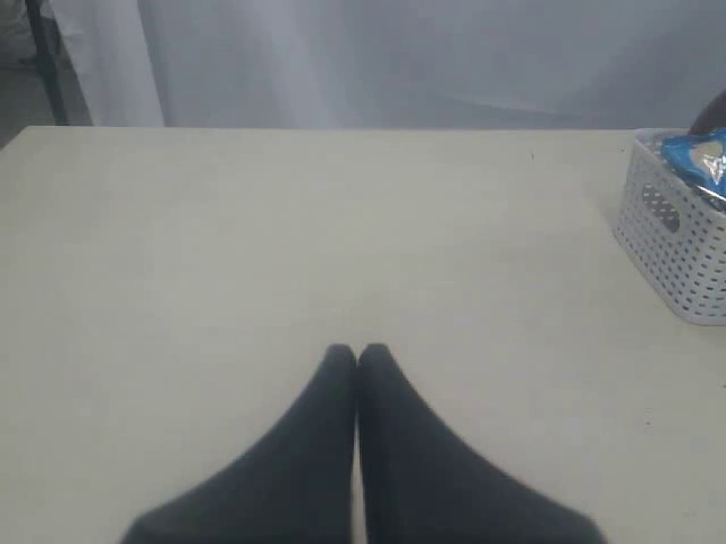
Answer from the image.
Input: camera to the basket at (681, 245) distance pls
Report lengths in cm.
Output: Around 40.2 cm.
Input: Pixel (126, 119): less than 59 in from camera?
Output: Yes.
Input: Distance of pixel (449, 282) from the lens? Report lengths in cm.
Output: Around 44.8 cm.
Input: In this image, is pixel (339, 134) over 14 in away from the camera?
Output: Yes.
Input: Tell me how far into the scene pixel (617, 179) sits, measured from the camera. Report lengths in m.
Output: Around 0.600 m.
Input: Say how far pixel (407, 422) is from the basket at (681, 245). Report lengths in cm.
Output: Around 39.1 cm.
